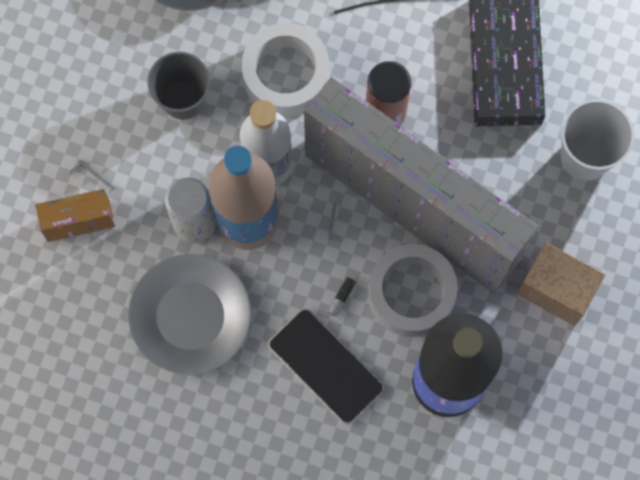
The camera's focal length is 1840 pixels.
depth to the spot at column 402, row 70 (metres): 2.2
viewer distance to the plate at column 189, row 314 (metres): 2.3
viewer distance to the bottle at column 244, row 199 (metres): 2.1
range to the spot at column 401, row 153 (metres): 2.1
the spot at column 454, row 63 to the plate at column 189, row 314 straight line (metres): 0.5
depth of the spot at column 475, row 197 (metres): 2.1
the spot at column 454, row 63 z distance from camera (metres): 2.3
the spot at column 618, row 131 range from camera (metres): 2.2
